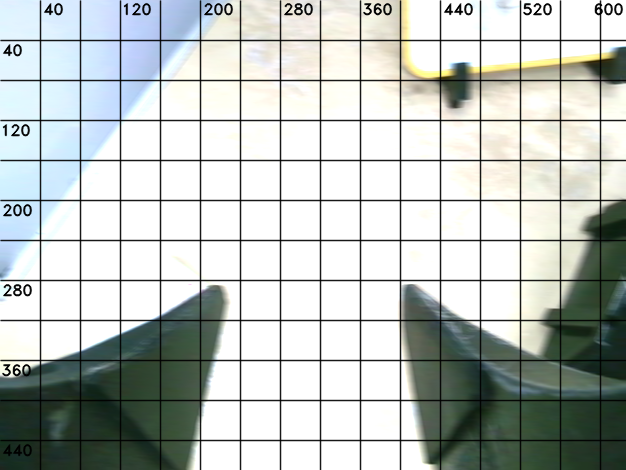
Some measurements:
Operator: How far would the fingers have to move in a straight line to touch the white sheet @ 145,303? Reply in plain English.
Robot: roughly 0.203 m
